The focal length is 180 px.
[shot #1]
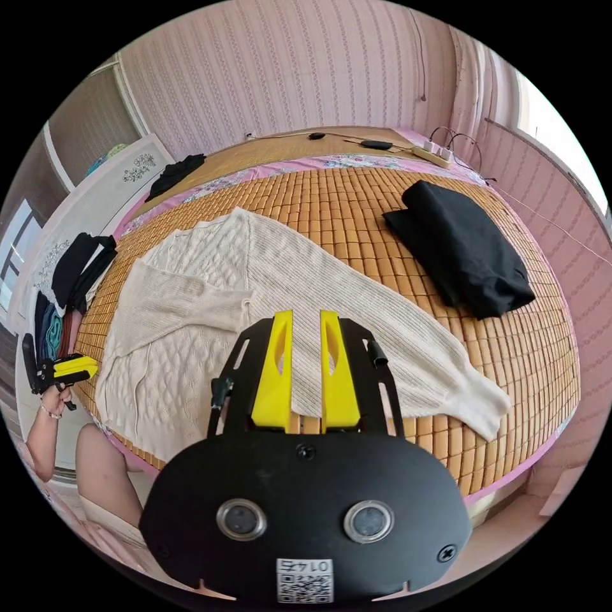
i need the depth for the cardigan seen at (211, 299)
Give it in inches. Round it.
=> 11
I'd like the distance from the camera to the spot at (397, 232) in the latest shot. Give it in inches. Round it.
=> 11
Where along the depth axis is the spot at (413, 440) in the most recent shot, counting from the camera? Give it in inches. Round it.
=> 6
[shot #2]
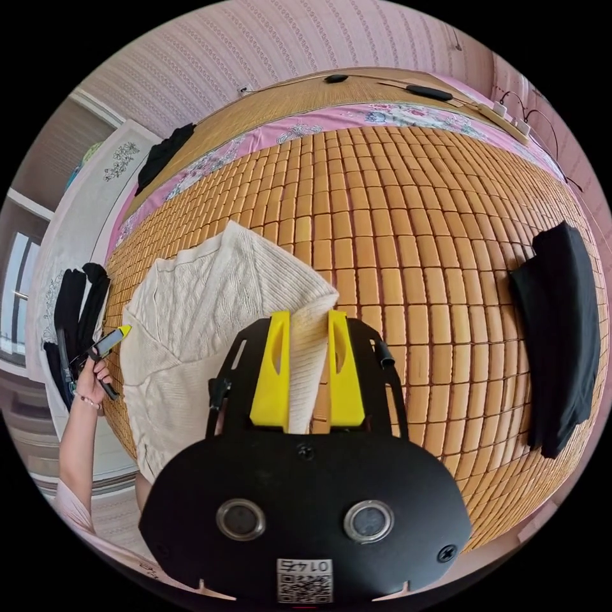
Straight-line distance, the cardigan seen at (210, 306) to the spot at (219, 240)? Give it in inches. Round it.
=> 4
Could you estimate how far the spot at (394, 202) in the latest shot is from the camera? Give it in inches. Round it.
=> 7
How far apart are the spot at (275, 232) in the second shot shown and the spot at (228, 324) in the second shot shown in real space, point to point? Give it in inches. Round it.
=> 5
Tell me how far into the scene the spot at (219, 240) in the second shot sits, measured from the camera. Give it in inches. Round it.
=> 9
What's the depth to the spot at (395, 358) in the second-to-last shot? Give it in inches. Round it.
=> 8
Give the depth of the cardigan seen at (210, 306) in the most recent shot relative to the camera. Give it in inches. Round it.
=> 8
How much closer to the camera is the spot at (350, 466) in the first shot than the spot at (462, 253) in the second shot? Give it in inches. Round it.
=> 4
